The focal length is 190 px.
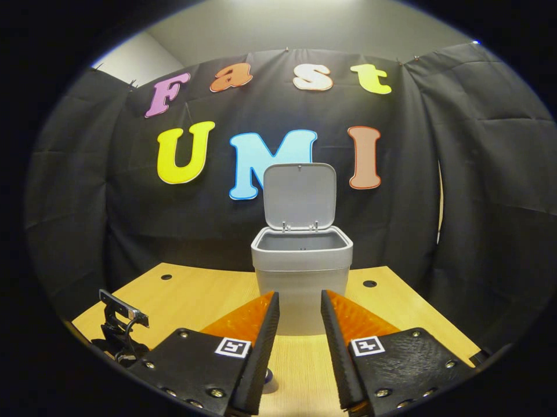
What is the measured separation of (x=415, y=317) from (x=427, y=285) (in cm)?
41.1

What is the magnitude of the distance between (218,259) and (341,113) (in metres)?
0.87

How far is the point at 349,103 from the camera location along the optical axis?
0.61m

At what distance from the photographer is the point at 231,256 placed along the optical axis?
0.74 metres

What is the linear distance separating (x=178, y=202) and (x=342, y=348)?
2.613 feet

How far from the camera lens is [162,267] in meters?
0.73

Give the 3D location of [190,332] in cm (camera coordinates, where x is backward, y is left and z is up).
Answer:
(-6.8, 5.0, -7.3)

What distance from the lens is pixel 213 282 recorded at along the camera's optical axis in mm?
634

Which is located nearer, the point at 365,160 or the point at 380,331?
the point at 380,331

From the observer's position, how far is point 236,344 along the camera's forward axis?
0.06 metres

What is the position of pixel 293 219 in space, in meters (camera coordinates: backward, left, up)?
(-0.481, -0.040, -0.032)

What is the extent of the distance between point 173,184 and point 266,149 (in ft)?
1.39

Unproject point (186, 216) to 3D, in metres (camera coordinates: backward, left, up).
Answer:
(-0.717, 0.394, -0.037)

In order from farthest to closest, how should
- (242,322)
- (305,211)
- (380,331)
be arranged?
1. (305,211)
2. (242,322)
3. (380,331)

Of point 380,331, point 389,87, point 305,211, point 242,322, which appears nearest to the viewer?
point 380,331

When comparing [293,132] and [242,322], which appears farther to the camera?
[293,132]

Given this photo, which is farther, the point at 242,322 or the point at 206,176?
the point at 206,176

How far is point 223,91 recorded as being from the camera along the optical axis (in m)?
0.64

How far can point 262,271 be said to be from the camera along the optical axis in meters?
0.31

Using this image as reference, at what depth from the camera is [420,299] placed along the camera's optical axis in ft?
1.32

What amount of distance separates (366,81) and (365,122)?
0.28 metres

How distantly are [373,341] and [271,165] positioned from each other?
1.435ft

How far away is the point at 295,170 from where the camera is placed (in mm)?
445
